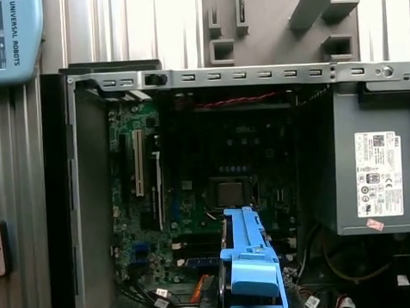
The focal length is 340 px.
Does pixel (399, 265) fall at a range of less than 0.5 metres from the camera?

Yes.

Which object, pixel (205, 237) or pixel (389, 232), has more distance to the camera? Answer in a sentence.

Pixel (205, 237) is deeper.

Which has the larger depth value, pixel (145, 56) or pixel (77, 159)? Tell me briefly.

Pixel (145, 56), I'd say.

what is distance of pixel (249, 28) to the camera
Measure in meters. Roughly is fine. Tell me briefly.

0.45 metres from the camera.

